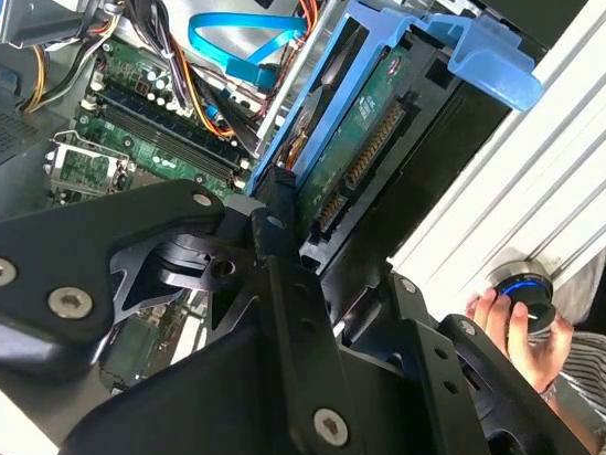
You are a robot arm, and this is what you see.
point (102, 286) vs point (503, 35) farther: Point (503, 35)
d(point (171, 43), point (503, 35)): 268 mm
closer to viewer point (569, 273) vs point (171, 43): Point (171, 43)
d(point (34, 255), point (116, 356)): 380 mm
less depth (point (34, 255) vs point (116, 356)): Point (34, 255)
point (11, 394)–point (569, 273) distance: 555 mm
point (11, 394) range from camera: 58 mm
